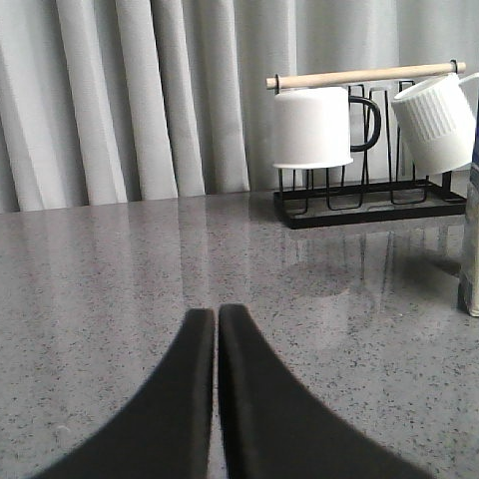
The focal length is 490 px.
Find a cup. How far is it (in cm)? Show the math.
Location: (436, 119)
Edge pixels: (432, 78), (460, 166)
Size in pixels = √((460 - 432)² + (166 - 78)²) = 92 px
Actual size ≈ 10.7 cm
Distance = focal length × actual size / size in pixels = 490 × 10.7 / 92 = 57.0 cm
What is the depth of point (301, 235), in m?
0.582
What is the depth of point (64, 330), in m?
0.406
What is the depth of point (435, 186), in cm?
68.5
